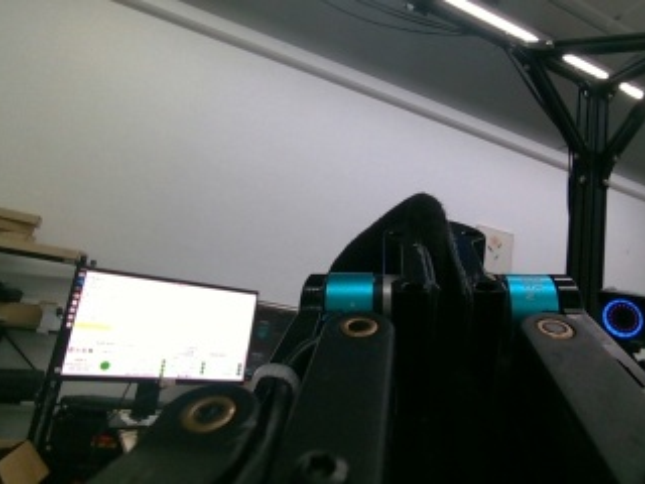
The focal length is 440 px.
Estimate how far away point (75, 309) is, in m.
1.41
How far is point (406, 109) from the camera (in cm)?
375.9
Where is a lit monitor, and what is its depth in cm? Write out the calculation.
Pixel: (158, 327)
Endpoints: (146, 409), (164, 279)
Span in pixels = √((164 - 146)² + (409 - 279)²) = 131 px
Actual span ≈ 47.8 cm
Depth = focal length · actual span / span in pixels = 440 · 47.8 / 131 = 160.5 cm
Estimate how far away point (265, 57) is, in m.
3.33
